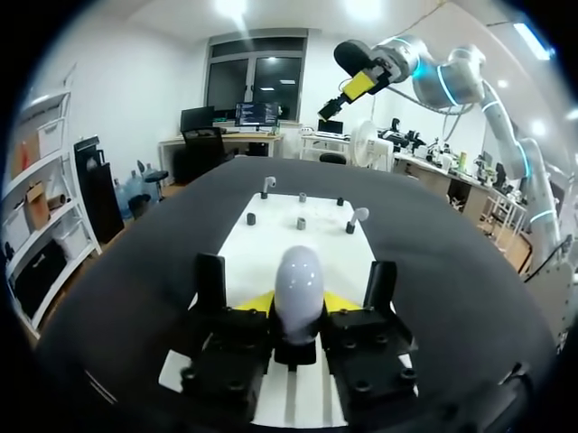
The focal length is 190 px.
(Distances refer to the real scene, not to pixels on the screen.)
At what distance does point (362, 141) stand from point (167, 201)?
3.657ft

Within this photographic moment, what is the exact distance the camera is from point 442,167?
124.3 centimetres

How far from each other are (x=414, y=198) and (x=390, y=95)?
2.62 m

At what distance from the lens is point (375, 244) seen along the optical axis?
21.8cm

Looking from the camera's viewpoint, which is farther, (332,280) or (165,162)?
(165,162)

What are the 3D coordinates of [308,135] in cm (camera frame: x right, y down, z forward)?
(12.6, -98.7, 205.2)

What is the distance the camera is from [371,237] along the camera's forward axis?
0.23 metres

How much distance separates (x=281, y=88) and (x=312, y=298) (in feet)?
10.00

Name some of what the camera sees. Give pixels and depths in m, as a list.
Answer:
- earbud case (298, 280): 0.082 m

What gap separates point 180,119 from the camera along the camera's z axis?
2202 millimetres

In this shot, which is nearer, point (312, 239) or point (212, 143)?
point (312, 239)

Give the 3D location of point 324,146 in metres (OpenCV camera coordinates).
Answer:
(0.333, -0.911, 2.196)

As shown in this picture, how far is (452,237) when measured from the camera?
247mm

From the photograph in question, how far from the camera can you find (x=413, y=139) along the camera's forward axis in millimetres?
1412

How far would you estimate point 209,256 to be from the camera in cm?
10.8

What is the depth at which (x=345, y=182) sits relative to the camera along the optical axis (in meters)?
0.44

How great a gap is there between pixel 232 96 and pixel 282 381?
3329mm

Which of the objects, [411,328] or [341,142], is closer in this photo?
[411,328]
